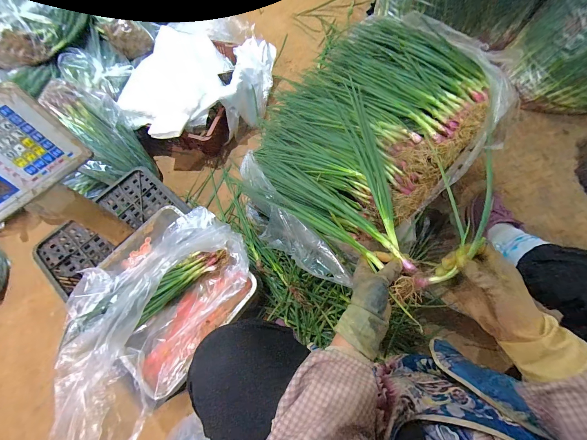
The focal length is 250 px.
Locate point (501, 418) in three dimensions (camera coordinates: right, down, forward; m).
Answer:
(0.261, 0.250, 0.311)

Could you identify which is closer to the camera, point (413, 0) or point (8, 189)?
point (8, 189)

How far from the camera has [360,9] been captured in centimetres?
122.4

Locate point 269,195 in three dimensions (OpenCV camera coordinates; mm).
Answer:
(-54, -54, 546)

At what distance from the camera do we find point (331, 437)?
23.5 centimetres

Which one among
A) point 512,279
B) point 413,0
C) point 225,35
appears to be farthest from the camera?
point 225,35

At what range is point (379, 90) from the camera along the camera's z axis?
0.49m

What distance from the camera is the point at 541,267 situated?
0.46 meters

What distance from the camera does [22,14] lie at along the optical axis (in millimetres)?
760

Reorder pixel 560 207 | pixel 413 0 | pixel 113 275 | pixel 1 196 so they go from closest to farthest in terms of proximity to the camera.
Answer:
1. pixel 1 196
2. pixel 113 275
3. pixel 560 207
4. pixel 413 0

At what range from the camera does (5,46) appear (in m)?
0.75

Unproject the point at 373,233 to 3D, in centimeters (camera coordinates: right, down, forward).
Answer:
(12.9, 2.2, 39.8)

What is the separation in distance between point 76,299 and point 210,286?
261 mm

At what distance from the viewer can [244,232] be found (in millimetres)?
818

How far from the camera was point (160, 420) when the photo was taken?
26.37 inches

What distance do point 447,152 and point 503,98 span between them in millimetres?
156

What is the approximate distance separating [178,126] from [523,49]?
114.0 cm

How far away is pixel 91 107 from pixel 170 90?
10.06 inches

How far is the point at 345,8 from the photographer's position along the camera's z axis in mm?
1228

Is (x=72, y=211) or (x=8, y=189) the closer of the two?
(x=8, y=189)

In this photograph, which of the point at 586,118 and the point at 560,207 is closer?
the point at 560,207

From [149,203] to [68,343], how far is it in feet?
1.27

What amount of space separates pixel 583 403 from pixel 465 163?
378 millimetres
